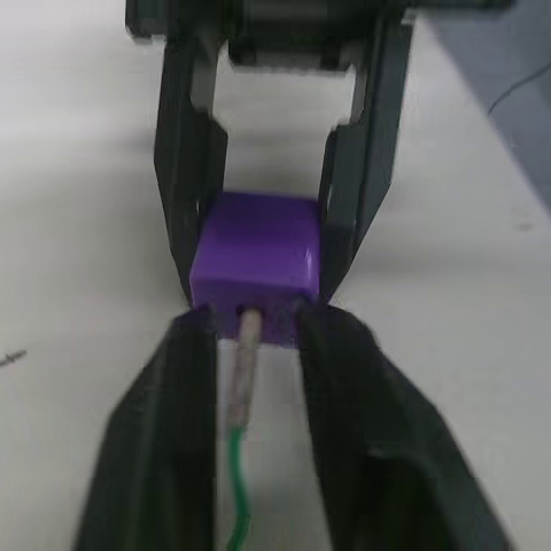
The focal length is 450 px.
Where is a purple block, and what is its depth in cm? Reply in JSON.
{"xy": [256, 258], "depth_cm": 10.7}
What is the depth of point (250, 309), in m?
0.110
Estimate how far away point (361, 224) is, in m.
0.106
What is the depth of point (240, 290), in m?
0.106
